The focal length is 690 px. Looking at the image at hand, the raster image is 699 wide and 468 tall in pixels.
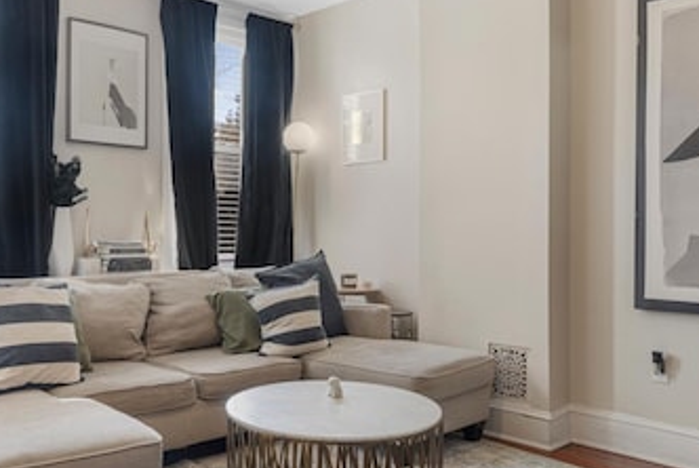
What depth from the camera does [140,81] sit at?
423cm

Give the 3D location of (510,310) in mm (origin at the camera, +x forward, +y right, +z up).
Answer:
(3737, 842, -405)

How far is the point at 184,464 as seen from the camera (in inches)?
125

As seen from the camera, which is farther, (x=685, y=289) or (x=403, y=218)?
(x=403, y=218)

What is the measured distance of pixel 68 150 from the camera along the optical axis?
390 cm

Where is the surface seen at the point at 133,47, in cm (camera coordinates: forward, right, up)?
(419, -136, 117)

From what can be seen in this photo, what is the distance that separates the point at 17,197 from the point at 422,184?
89.9 inches

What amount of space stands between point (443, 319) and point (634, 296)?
3.34ft

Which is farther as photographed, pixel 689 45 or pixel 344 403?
pixel 689 45

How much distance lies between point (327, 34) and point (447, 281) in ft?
7.06

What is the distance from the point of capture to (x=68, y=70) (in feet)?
12.7

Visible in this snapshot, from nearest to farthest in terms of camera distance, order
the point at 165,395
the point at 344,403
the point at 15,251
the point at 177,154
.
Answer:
the point at 344,403 → the point at 165,395 → the point at 15,251 → the point at 177,154

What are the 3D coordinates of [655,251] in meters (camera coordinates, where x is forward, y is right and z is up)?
(3.44, 1.46, -0.08)

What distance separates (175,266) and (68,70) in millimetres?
1378

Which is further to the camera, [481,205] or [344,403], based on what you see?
[481,205]

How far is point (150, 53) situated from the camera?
14.1 ft

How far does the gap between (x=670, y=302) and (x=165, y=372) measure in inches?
94.4

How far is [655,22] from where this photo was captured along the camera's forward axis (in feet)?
11.2

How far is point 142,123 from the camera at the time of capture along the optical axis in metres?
4.25

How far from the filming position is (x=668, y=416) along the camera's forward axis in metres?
3.43

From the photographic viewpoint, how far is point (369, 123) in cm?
480

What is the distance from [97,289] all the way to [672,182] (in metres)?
2.85

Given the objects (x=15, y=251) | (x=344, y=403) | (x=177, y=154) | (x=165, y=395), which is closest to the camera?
(x=344, y=403)
